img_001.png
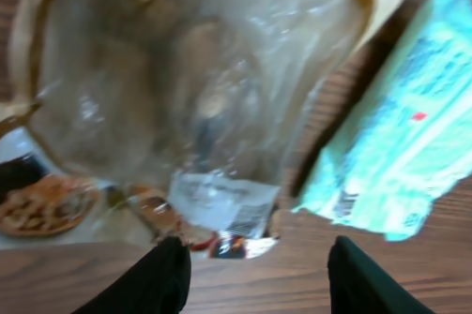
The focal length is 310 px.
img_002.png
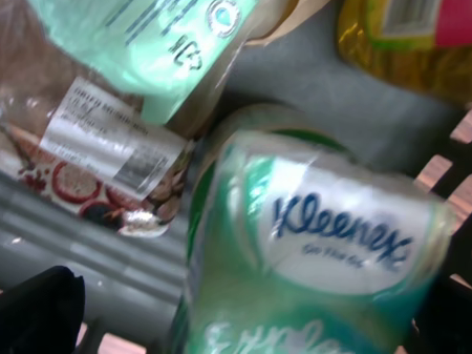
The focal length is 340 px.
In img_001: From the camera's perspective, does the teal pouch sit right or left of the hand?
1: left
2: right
2: right
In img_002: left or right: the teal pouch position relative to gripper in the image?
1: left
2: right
1: left
